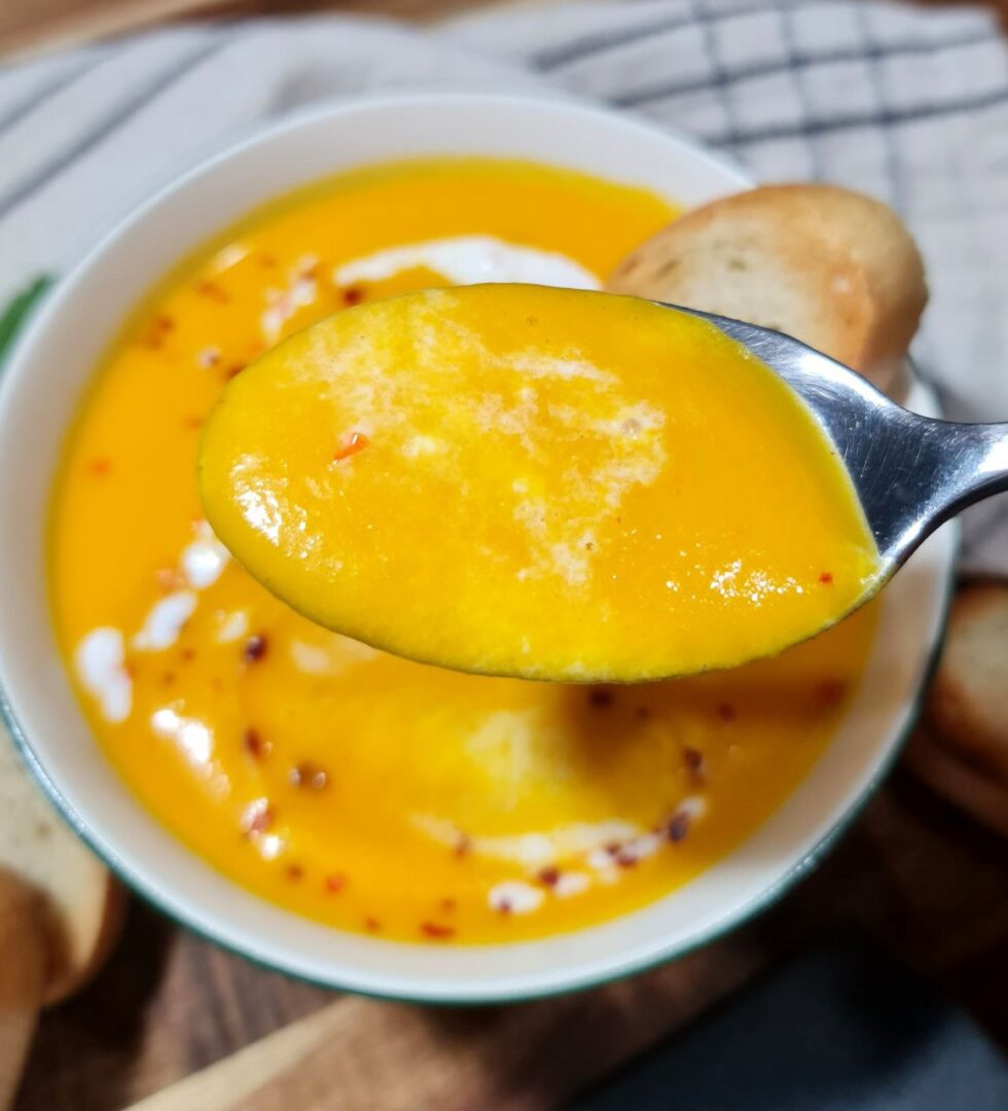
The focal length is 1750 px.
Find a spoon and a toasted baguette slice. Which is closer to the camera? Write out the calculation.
Spoon: pixel (571, 485), depth ≈ 18.5 cm
Toasted baguette slice: pixel (795, 272), depth ≈ 22.5 cm
Compare the depths: 18.5 < 22.5
Closer: spoon
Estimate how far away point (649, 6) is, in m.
0.283
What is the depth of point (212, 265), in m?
0.251
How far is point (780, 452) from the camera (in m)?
0.190
